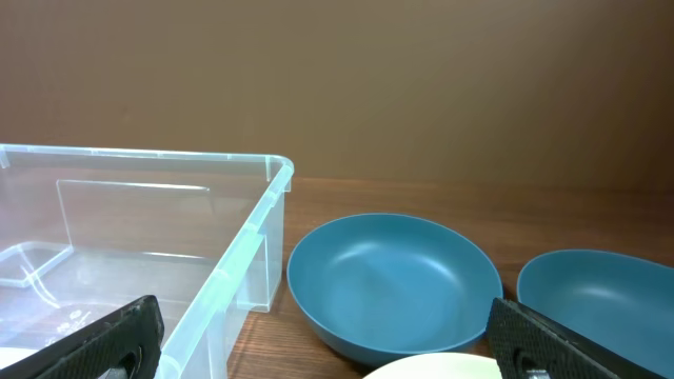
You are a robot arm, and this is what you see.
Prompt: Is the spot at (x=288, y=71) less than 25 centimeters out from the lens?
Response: no

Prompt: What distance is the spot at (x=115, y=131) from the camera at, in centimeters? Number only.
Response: 63.0

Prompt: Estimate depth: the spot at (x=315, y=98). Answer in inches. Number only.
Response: 22.6

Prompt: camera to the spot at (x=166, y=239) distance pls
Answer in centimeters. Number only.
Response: 40.7

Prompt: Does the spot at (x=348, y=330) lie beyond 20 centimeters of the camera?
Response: yes

